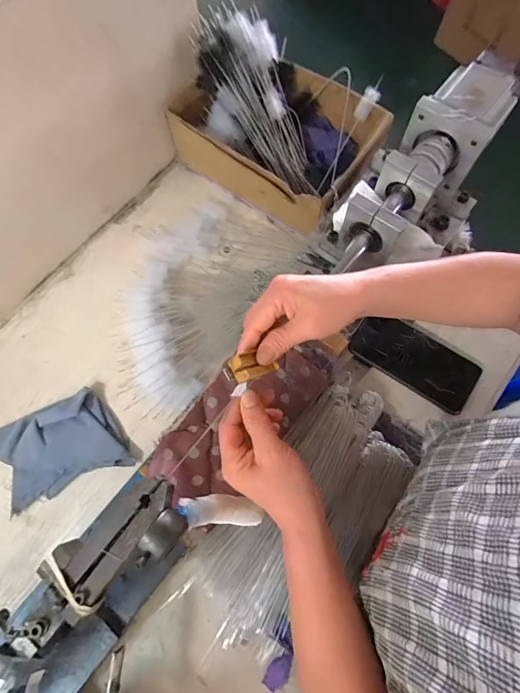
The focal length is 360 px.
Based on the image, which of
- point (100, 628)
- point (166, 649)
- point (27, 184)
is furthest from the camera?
point (27, 184)

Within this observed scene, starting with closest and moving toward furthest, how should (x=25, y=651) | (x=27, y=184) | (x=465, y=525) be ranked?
(x=465, y=525) → (x=25, y=651) → (x=27, y=184)

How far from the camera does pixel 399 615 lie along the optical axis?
0.813 feet

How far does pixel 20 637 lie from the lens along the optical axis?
277 mm

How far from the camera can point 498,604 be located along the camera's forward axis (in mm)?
199

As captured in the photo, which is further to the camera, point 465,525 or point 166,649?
point 166,649

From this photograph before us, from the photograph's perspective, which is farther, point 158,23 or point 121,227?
point 121,227

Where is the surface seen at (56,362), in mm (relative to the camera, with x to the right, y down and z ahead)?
(-288, 22, 507)

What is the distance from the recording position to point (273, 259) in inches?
21.46

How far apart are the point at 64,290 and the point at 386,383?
486mm

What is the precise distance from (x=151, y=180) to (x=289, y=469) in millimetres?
526

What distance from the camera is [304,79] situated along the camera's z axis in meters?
0.547

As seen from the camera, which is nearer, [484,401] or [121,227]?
[484,401]

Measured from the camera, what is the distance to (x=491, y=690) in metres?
0.181

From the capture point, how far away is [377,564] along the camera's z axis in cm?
29.1

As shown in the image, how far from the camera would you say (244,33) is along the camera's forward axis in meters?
0.503

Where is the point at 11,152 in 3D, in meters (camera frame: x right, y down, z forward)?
(-0.284, -0.221, 0.410)

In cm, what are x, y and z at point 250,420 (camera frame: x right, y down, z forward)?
(-0.8, 6.5, 31.7)

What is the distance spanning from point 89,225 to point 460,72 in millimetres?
528

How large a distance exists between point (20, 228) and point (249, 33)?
417mm

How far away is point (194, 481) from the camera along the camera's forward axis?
396 millimetres

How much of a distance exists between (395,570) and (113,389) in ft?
1.289

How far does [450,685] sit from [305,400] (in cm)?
26.3
